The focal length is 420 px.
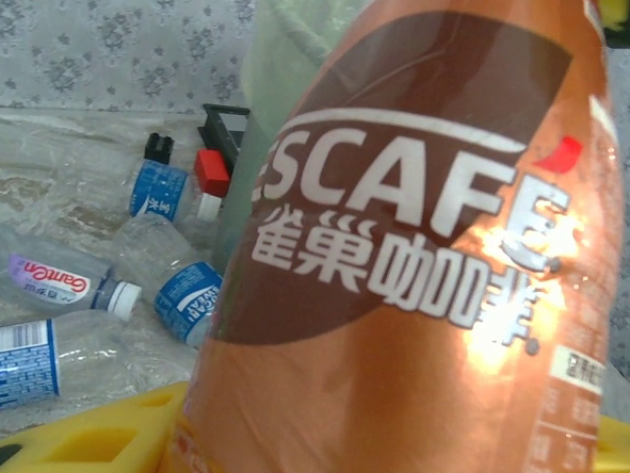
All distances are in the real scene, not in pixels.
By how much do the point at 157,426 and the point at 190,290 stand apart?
302mm

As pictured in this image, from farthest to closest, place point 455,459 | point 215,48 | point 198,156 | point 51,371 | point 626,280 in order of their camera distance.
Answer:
point 626,280 → point 215,48 → point 198,156 → point 51,371 → point 455,459

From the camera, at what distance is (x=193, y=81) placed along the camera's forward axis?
64.3cm

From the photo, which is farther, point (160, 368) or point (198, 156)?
point (198, 156)

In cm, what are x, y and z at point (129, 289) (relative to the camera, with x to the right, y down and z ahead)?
(-15.8, 4.5, 35.5)

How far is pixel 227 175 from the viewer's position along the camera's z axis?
0.528 meters

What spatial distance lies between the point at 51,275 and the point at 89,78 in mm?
348

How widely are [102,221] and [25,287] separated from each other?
136 millimetres

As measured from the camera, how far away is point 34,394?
0.916ft

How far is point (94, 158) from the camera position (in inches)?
16.48

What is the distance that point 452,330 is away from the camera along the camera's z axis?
0.046 m

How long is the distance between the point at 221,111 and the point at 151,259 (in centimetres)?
31.0

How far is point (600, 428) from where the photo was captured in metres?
0.064

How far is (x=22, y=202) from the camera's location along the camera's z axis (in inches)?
16.63

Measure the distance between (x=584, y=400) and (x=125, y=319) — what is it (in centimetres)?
36.3

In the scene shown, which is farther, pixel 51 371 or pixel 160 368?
pixel 160 368

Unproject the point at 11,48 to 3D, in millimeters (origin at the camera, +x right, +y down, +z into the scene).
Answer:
(-355, -220, 489)

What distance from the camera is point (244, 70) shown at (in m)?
0.306

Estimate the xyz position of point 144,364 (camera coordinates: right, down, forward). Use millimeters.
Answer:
(-148, 111, 359)

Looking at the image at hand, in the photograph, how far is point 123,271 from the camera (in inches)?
15.24

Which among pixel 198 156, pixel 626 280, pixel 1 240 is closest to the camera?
pixel 1 240

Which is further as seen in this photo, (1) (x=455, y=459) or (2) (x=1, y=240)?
(2) (x=1, y=240)

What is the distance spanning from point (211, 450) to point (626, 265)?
804 millimetres
